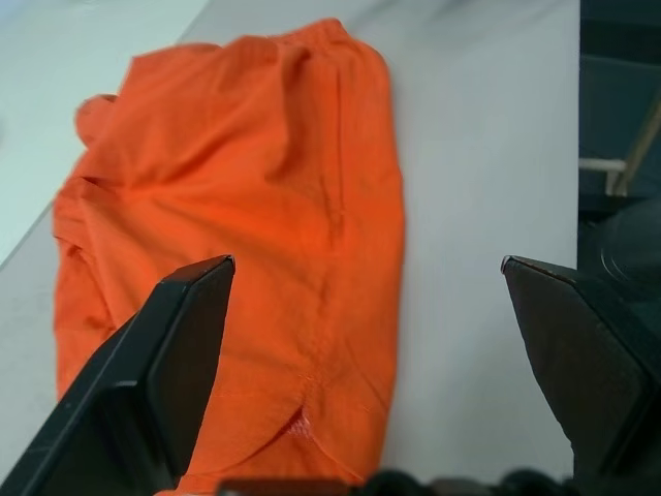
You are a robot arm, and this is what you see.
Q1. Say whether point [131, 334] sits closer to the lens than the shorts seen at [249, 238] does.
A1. Yep.

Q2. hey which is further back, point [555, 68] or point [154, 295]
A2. Point [555, 68].

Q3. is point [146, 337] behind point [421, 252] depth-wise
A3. Nope.

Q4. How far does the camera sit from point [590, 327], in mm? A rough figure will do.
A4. 69mm.

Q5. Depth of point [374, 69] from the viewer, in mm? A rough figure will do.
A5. 284mm.

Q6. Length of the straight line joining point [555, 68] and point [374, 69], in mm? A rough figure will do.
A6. 119mm.

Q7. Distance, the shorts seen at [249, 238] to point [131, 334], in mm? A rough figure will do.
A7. 171mm.

